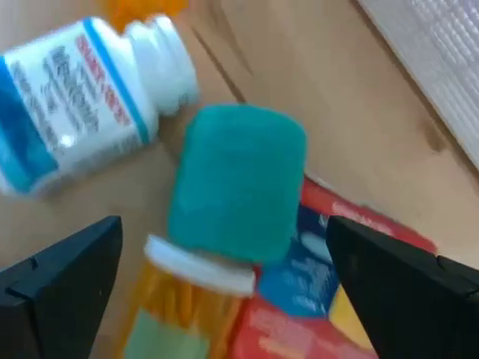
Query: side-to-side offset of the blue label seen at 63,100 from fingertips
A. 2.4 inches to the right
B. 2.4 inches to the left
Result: B. 2.4 inches to the left
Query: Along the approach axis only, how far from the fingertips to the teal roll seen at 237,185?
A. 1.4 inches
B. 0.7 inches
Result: B. 0.7 inches
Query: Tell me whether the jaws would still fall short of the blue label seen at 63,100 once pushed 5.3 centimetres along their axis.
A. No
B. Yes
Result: A. No
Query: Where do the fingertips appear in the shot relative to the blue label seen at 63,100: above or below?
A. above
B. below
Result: B. below
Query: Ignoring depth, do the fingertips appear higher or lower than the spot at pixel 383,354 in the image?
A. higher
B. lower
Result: A. higher
